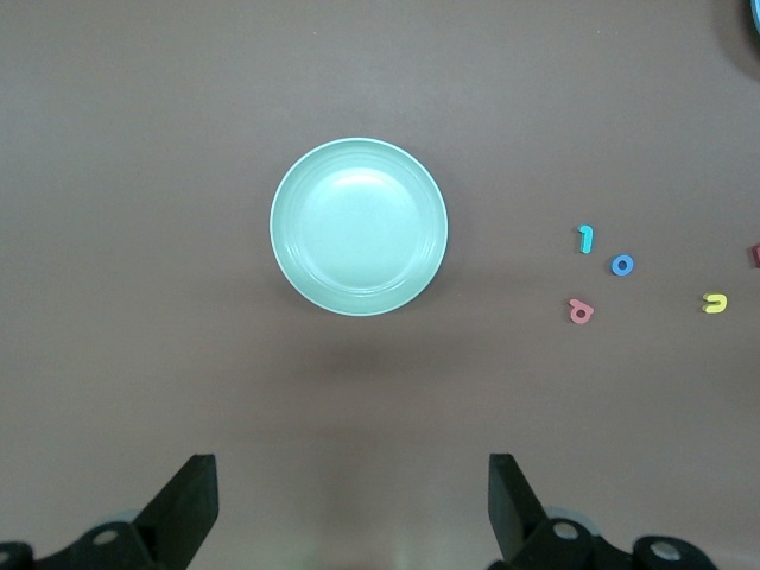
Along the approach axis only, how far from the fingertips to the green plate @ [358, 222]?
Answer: Approx. 377 millimetres
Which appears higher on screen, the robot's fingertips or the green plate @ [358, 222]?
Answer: The green plate @ [358, 222]
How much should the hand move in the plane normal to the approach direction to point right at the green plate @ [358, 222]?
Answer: Left 20 millimetres; up 107 millimetres
